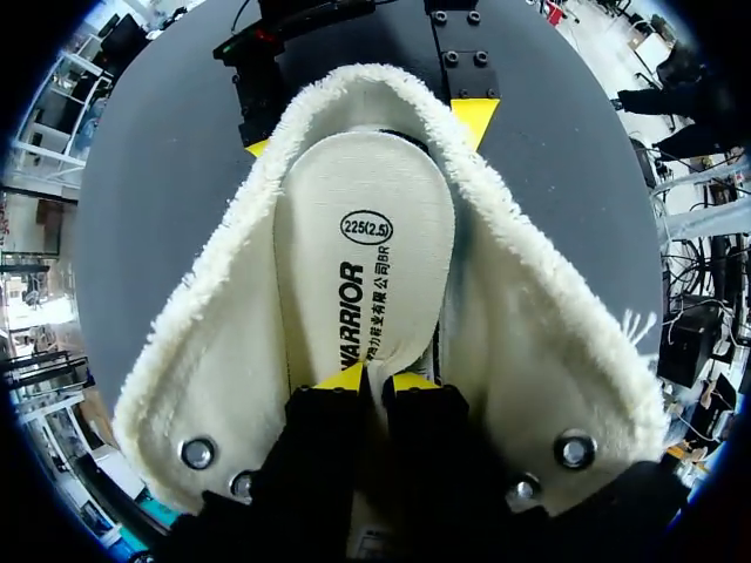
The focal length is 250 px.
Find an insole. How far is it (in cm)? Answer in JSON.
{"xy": [364, 222], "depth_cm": 8.0}
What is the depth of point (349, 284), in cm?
8.6
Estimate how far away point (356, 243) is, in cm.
8.2
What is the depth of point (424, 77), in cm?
10.8
